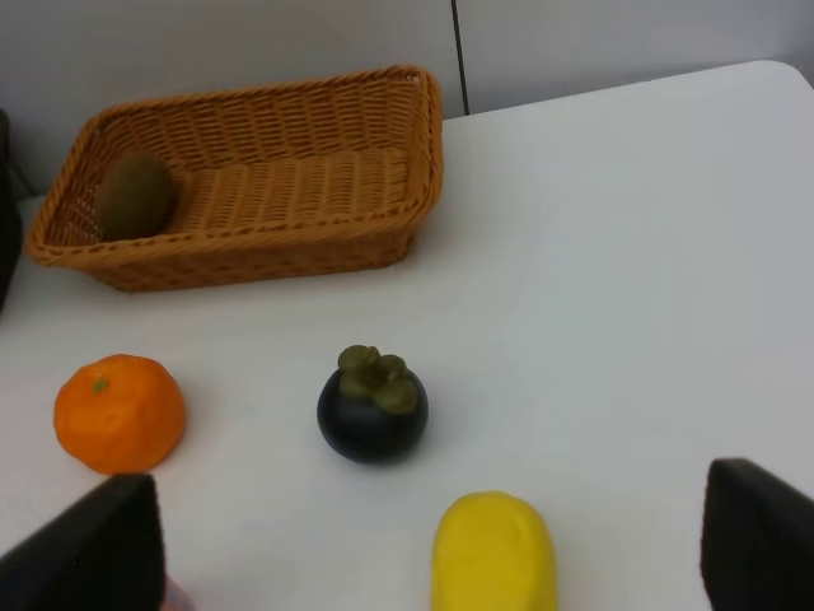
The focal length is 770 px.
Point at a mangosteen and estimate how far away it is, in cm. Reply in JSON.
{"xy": [372, 410], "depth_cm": 41.1}
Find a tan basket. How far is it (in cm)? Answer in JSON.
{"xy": [309, 177], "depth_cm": 66.3}
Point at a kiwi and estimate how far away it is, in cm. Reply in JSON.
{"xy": [136, 194], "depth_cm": 60.5}
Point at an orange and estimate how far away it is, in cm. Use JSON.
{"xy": [120, 419], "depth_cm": 43.9}
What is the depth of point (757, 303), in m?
0.491
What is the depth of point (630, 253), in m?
0.538
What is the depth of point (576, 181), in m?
0.601
